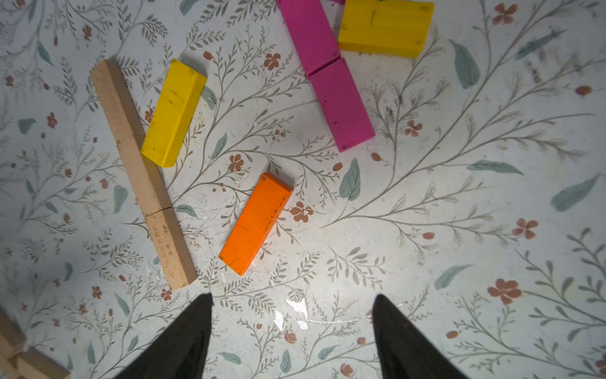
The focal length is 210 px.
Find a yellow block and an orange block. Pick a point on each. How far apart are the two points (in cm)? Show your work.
Yellow block: pixel (184, 83), depth ~ 19.3 cm
Orange block: pixel (272, 192), depth ~ 18.4 cm
Gap across the image ~ 12.3 cm
Depth gap = 19.3 - 18.4 = 0.9 cm
Straight-line distance = sqrt(gap across the image**2 + depth gap**2) = sqrt(12.3**2 + 0.9**2) = 12.3 cm
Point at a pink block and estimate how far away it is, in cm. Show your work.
Location: (335, 88)
Edge pixels: (326, 67), (358, 144)
Span in the image = sqrt((358 - 326)**2 + (144 - 67)**2) = 83 px
Actual span ~ 6.0 cm
Depth = focal length * actual span / span in the image = 210 * 6.0 / 83 = 15.2 cm
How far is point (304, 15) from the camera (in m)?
0.163
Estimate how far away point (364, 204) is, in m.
0.180
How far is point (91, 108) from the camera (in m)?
0.240
